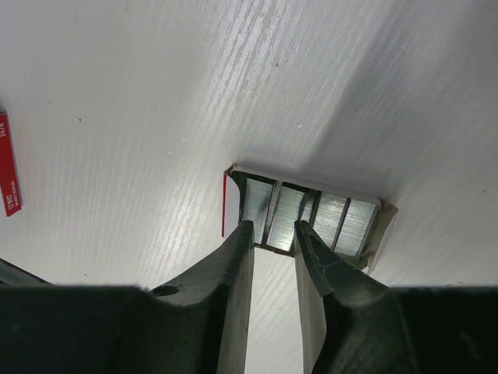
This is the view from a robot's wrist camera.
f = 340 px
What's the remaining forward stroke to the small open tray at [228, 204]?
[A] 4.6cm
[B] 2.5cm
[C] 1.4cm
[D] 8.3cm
C
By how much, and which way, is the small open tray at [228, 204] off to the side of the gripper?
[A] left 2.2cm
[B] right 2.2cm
A
